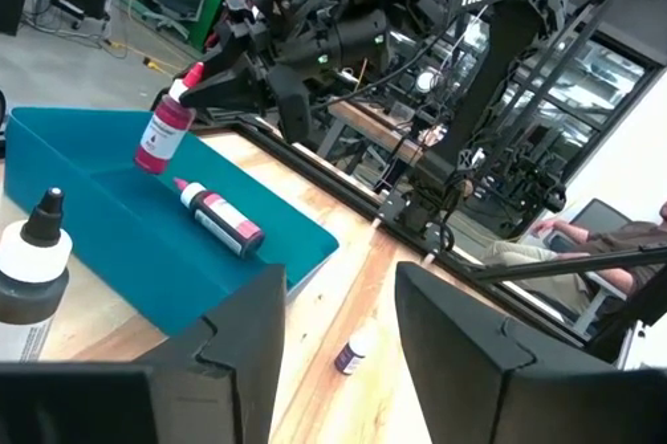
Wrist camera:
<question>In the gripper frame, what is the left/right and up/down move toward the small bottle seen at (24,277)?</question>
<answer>You'd move 128mm left and 32mm down.</answer>
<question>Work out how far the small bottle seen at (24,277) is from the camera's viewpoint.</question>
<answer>179mm.</answer>
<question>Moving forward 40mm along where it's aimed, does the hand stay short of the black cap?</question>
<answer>Yes.</answer>
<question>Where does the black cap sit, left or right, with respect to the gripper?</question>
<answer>My answer: left.</answer>
